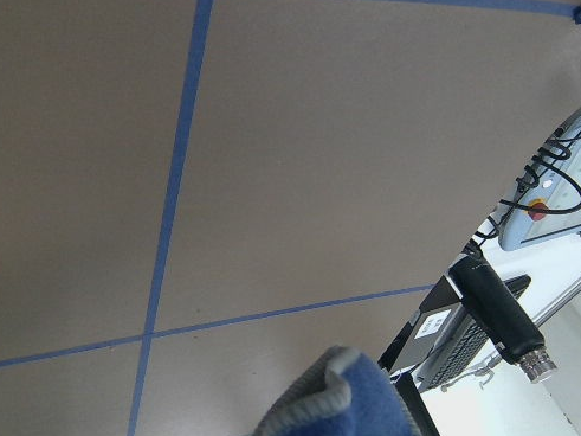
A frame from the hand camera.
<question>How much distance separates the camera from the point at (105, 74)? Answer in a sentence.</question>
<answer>The depth of the point at (105, 74) is 13.3 in.</answer>
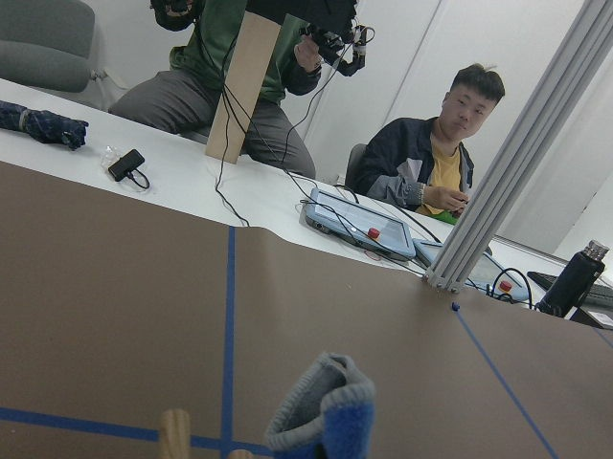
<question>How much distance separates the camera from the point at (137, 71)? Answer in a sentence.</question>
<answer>The depth of the point at (137, 71) is 88.3 in.</answer>
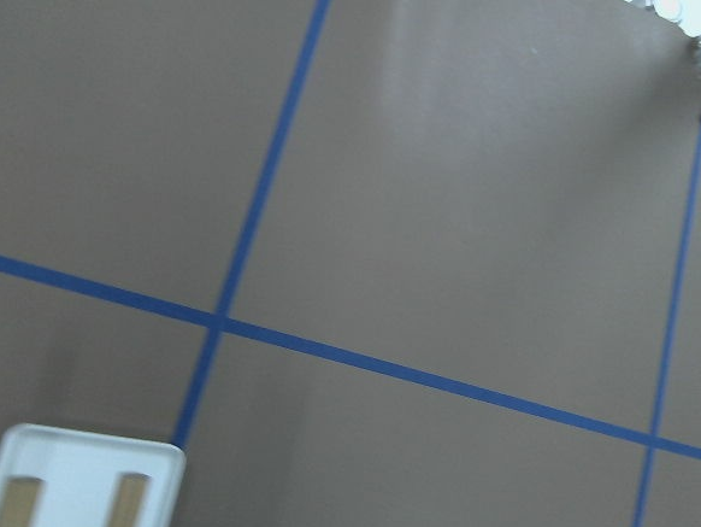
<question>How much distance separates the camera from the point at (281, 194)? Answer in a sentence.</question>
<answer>The depth of the point at (281, 194) is 16.8 in.</answer>
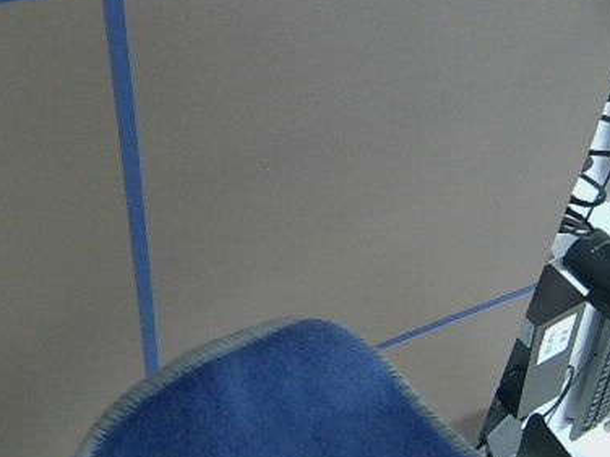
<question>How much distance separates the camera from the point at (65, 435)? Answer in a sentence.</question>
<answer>The depth of the point at (65, 435) is 23.1 in.</answer>
